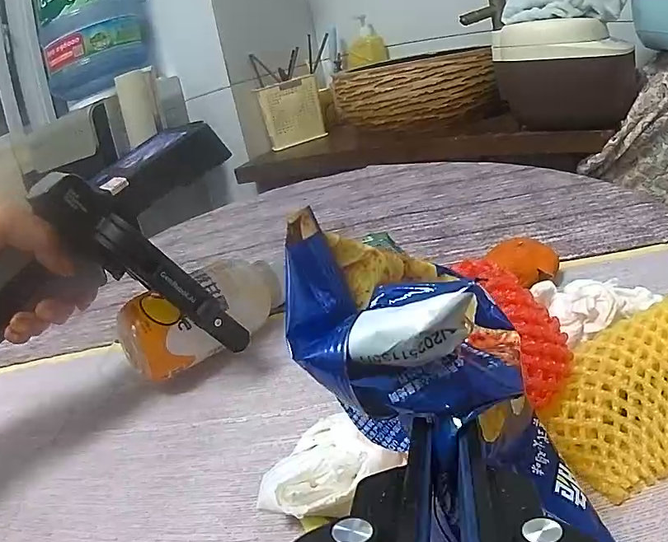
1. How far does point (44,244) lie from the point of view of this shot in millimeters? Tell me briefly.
Maybe 249 mm.
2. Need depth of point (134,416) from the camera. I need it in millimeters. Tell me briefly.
Its depth is about 332 mm.
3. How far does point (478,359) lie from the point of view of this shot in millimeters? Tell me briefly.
107 mm or so.
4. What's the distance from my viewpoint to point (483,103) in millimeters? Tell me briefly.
I'd say 907 mm.
